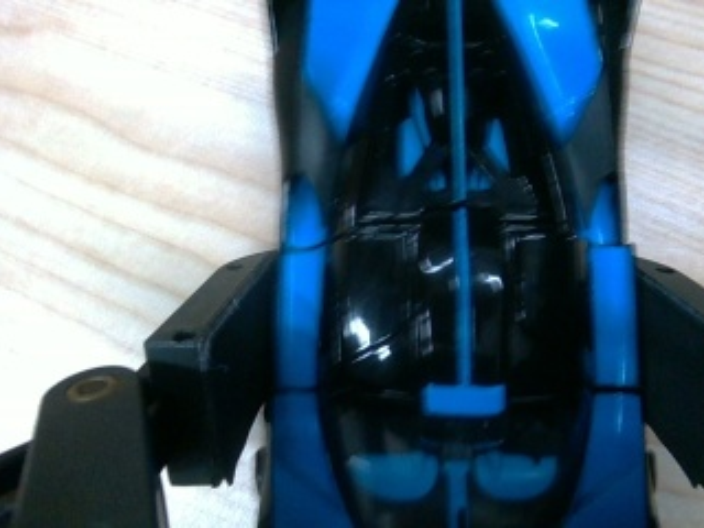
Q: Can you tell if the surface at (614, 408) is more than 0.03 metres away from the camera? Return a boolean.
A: True
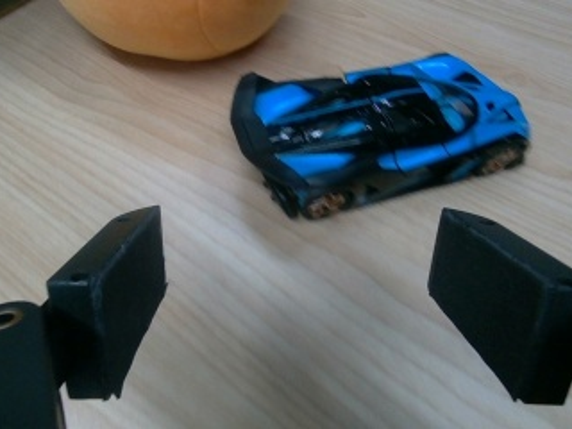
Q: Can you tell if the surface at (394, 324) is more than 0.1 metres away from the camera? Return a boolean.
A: True
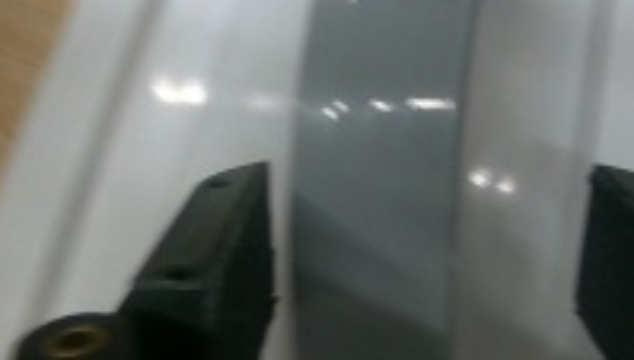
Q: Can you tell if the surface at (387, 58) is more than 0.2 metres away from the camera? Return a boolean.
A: False
